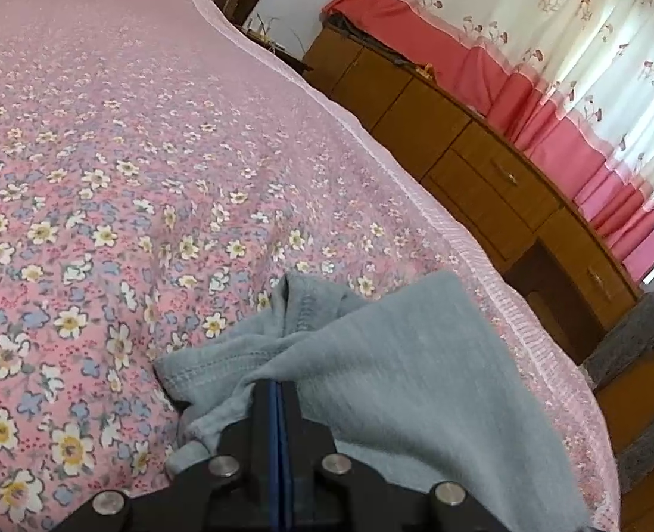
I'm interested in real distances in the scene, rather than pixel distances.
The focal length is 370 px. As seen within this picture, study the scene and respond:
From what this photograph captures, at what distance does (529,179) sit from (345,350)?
5.258 feet

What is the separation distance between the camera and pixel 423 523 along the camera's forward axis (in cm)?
6.5

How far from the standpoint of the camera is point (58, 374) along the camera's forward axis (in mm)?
90

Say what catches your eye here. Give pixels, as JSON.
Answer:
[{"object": "grey-blue pants", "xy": [386, 369]}, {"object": "pink floral bed", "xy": [11, 202]}]

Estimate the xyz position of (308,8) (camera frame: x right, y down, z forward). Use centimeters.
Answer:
(-3.9, -154.3, 180.5)

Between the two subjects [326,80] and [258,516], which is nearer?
[258,516]

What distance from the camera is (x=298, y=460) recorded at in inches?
3.30

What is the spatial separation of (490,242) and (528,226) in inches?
7.52

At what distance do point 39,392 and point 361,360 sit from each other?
4.49 inches

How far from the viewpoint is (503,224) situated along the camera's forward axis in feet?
4.84

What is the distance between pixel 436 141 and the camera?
1.61m

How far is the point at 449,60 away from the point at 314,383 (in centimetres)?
204.4

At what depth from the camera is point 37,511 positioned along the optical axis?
0.200 feet

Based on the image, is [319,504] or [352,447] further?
[352,447]

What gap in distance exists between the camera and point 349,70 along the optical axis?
184.3 cm

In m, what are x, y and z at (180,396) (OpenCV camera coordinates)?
(-0.054, 0.049, 0.123)

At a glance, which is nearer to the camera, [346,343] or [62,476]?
[62,476]

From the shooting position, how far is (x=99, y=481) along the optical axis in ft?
0.27
